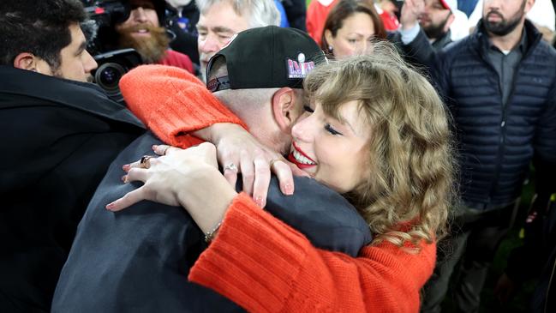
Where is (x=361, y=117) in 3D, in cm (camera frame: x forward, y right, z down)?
(135, 22, -10)

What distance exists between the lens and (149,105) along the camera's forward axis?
1.56 metres

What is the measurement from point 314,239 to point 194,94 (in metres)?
0.66

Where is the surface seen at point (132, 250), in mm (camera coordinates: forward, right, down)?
(1042, -305, 197)

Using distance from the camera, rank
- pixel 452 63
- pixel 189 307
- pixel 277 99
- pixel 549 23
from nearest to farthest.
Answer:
pixel 189 307 → pixel 277 99 → pixel 452 63 → pixel 549 23

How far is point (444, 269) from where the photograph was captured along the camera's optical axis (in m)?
2.96

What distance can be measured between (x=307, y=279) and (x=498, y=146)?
2258mm

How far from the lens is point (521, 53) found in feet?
9.50

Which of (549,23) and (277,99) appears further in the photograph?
(549,23)

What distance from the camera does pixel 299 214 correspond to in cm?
107

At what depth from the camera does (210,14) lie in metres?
2.46

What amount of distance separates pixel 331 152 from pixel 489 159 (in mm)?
1879

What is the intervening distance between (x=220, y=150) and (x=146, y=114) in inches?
13.6

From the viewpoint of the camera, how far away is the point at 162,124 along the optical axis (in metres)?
1.42

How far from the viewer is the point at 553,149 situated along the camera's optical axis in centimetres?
298

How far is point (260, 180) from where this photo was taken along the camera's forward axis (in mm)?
1146

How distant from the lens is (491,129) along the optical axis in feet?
9.34

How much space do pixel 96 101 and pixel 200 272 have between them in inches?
32.8

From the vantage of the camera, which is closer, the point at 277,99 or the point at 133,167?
the point at 133,167

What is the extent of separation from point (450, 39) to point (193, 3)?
7.14ft

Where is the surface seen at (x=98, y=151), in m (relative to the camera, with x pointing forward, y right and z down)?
(1.54, -0.56, -0.02)

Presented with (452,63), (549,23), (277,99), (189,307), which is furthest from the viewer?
(549,23)

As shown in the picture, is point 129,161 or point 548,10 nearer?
point 129,161
